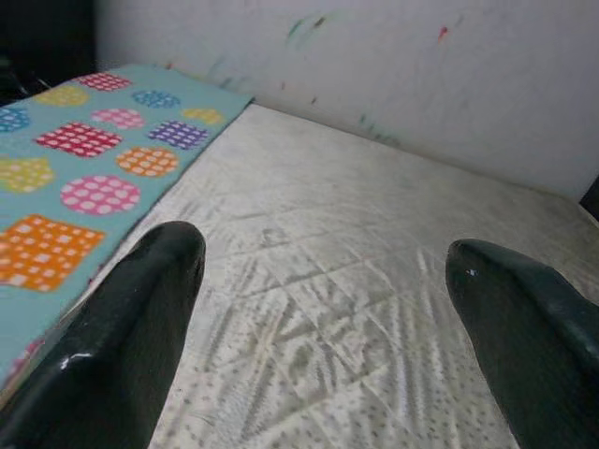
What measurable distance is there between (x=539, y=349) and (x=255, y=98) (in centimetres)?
130.6

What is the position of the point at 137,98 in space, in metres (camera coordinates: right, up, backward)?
(-0.442, 0.336, -1.014)

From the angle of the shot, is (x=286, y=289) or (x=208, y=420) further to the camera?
(x=286, y=289)

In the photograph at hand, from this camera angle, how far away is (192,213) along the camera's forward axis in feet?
2.284

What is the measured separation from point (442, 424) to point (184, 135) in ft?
2.608

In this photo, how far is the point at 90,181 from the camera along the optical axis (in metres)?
0.688

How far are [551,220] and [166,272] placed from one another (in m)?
1.296

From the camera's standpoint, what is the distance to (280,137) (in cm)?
107.6

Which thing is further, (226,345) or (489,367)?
(226,345)

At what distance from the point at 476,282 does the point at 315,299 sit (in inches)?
20.67

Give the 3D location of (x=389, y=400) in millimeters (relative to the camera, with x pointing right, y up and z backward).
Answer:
(110, -225, -487)

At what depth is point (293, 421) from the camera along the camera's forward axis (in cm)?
43.3

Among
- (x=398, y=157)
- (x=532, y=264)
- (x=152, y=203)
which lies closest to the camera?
(x=532, y=264)

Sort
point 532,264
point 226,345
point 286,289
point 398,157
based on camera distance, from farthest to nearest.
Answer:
point 398,157
point 286,289
point 226,345
point 532,264

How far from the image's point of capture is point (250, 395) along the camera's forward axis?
44.5 centimetres

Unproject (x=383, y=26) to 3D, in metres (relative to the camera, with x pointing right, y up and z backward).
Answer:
(0.237, 0.588, -1.129)

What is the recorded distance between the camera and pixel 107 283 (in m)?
0.069

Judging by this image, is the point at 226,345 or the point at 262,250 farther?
the point at 262,250

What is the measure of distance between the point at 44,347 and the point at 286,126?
2.922 feet

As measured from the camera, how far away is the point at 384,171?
108.2cm

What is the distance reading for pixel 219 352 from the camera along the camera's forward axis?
0.481m

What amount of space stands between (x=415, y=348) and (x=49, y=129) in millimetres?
821

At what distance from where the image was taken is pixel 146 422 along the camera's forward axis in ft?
0.233
